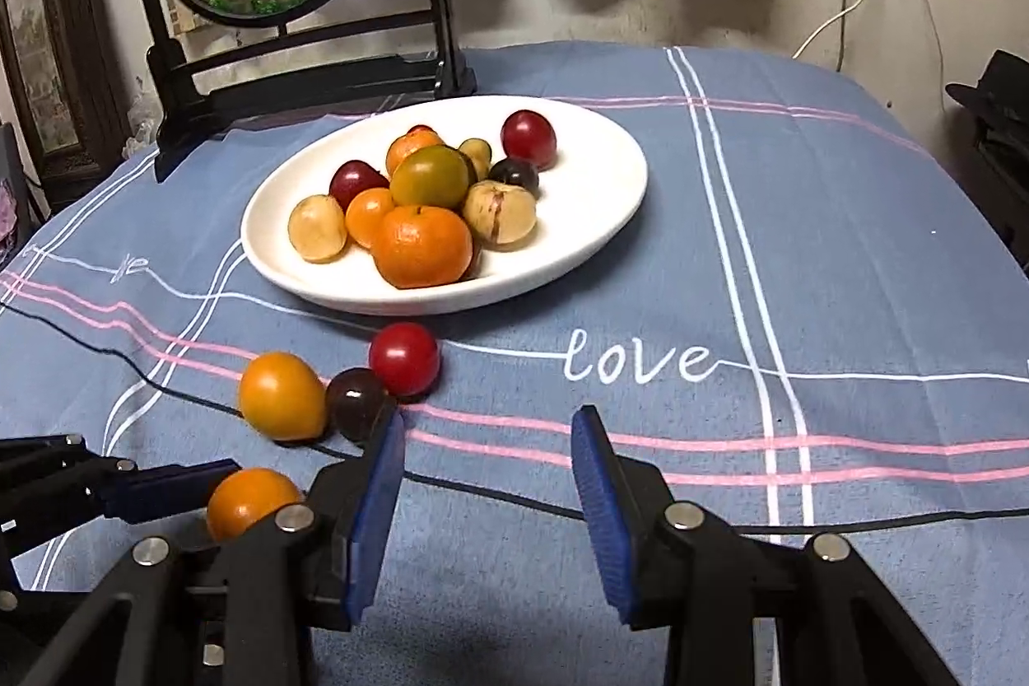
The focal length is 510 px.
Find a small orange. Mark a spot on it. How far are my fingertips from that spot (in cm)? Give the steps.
Where the fingertips would meet: at (495, 432), depth: about 12.9 cm
Small orange: at (372, 203), depth: about 27.4 cm
Forward = object depth - fingertip depth = 27.4 - 12.9 = 14.5 cm
Right of the fingertips: about -6.7 cm
Down from the fingertips: about -8.7 cm
Straight-line distance = sqrt(forward^2 + right^2 + down^2) = sqrt(14.5^2 + (-6.7)^2 + (-8.7)^2) = 18.2 cm
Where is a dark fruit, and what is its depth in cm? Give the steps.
Location: (528, 136)
Opposite edges: (503, 126), (556, 148)
Size in the image = sqrt((556 - 503)^2 + (148 - 126)^2) = 57 px
True size: about 3.9 cm
Distance from the camera = focal length * true size / size in the image = 510 * 3.9 / 57 = 34.9 cm
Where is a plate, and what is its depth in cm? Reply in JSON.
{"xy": [591, 192], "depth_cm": 30.7}
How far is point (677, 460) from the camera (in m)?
0.17
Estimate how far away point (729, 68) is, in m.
0.45
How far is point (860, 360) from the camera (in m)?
0.18
